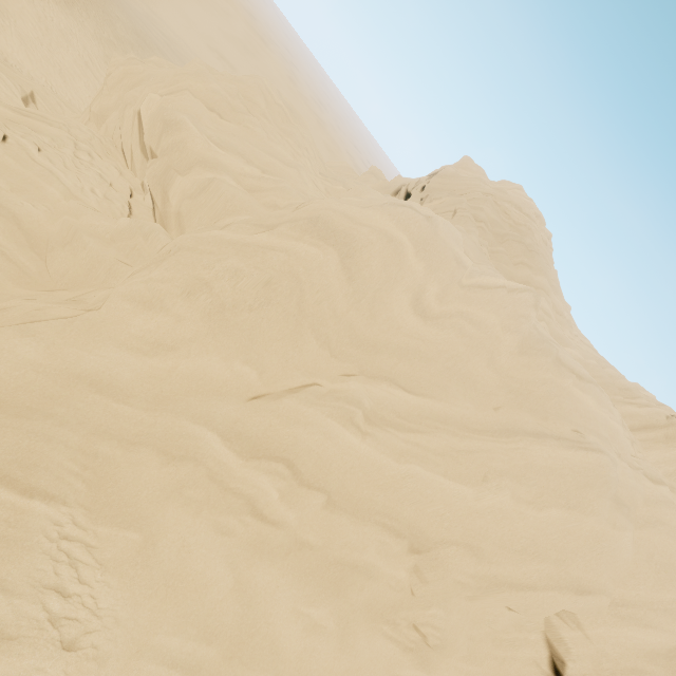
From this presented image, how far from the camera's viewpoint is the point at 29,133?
39.0ft

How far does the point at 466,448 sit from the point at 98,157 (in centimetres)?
1719

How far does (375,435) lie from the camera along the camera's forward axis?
7789 mm

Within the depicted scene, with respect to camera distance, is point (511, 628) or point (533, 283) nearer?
point (511, 628)

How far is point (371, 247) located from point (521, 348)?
5368mm

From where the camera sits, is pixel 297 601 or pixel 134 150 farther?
pixel 134 150

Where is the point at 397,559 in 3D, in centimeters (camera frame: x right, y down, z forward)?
(141, 522, 798)

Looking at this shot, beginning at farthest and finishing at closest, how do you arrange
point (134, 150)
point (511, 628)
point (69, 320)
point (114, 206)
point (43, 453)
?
1. point (134, 150)
2. point (114, 206)
3. point (511, 628)
4. point (69, 320)
5. point (43, 453)

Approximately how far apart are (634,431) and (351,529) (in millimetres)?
11483

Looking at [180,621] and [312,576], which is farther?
[312,576]

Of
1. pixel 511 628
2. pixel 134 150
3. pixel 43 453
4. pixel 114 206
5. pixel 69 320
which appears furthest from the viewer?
pixel 134 150

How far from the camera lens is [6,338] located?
6172mm

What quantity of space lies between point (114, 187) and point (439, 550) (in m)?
16.9

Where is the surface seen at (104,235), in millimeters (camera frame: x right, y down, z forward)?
(-7549, -3323, 10906)

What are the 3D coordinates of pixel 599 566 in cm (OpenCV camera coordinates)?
(651, 570, 842)

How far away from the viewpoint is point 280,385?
304 inches

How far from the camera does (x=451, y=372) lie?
9.24 metres

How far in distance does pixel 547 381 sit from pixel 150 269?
34.3ft

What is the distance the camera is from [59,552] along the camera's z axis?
525 centimetres

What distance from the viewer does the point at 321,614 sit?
695 cm

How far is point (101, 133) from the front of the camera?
17469 mm

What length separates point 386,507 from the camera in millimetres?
7750

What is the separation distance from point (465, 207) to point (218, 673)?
1803 centimetres
